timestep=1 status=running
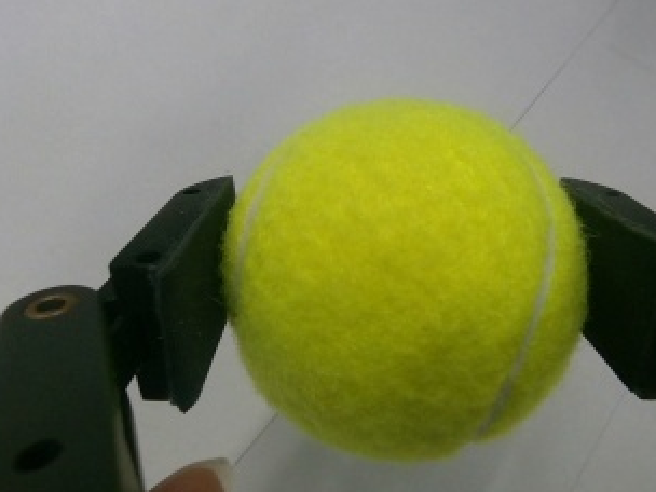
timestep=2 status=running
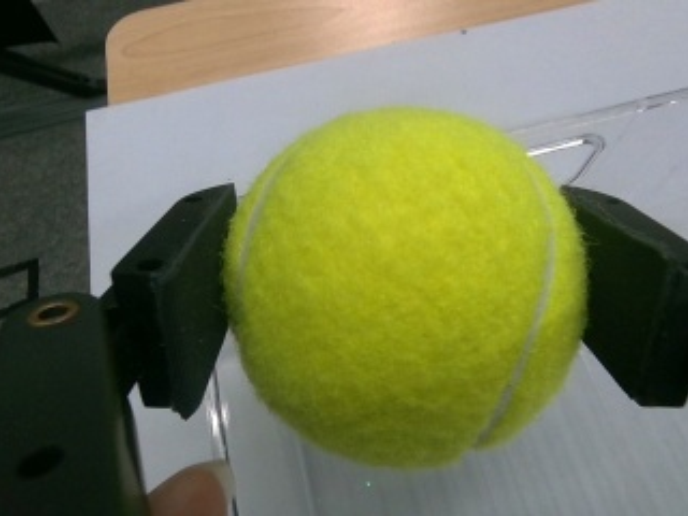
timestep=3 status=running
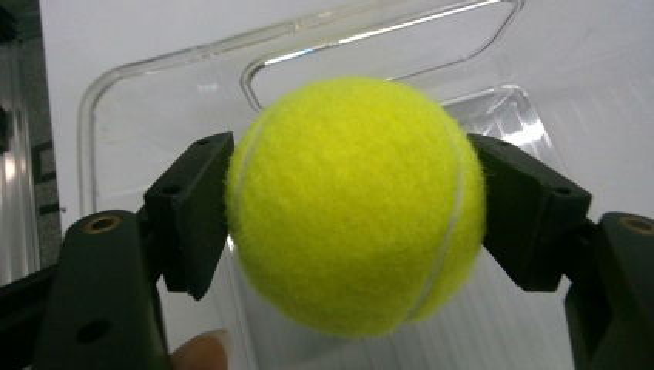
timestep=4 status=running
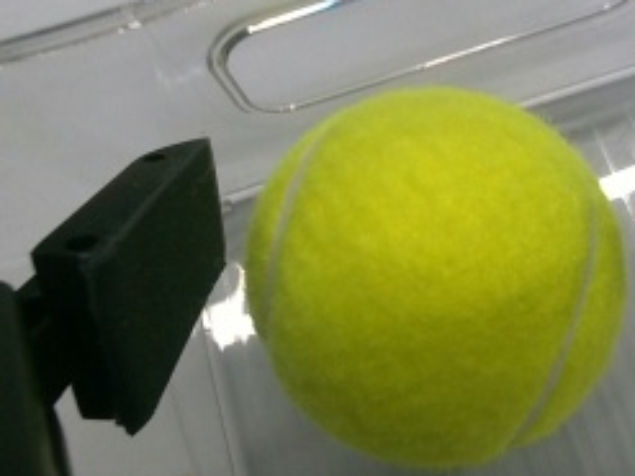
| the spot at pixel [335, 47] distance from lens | 0.154 meters |
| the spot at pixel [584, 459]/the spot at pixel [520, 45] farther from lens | The spot at pixel [520, 45] |
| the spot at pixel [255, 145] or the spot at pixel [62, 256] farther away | The spot at pixel [255, 145] |
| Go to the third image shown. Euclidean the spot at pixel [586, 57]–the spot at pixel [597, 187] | 0.063 meters |
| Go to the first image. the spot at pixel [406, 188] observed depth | 0.061 meters |
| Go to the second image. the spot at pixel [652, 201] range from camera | 0.194 meters |
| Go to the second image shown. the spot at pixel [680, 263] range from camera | 0.072 meters |
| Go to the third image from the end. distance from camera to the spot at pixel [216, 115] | 0.241 meters |
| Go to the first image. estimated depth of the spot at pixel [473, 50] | 0.222 meters |
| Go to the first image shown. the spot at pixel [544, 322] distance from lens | 0.061 meters |
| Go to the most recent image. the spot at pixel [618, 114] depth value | 0.134 meters |
